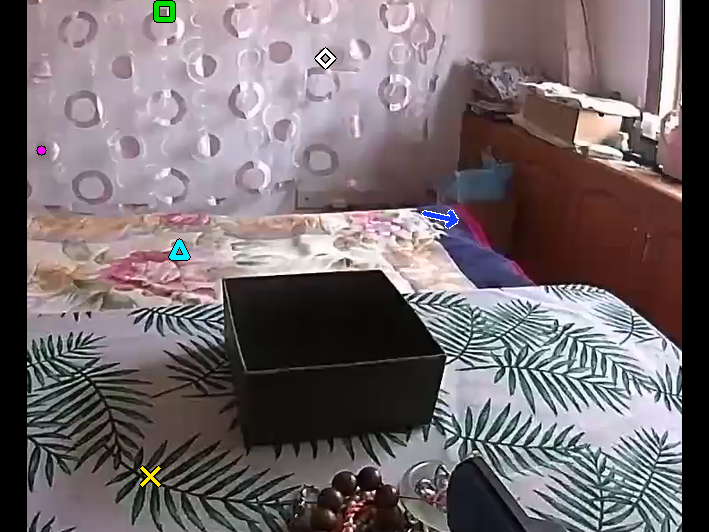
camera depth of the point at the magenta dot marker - 6.2ft.
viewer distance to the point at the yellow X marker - 1.0ft.
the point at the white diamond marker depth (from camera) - 7.0ft.
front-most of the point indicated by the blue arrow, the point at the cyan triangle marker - The point at the cyan triangle marker.
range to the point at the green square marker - 6.1ft.
